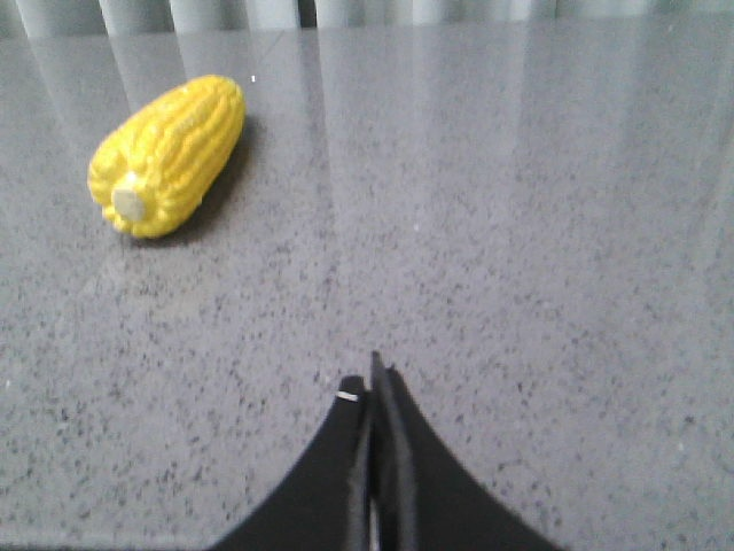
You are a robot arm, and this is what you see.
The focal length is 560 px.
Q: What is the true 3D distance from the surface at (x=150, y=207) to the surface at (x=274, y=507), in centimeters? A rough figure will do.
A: 22
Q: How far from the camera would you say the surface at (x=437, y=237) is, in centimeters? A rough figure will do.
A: 27
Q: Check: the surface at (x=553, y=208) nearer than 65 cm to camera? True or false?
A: True.
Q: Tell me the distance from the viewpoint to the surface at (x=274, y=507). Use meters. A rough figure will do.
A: 0.07
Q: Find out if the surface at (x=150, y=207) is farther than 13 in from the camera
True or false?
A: False.
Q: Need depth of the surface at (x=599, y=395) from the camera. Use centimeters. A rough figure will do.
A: 19
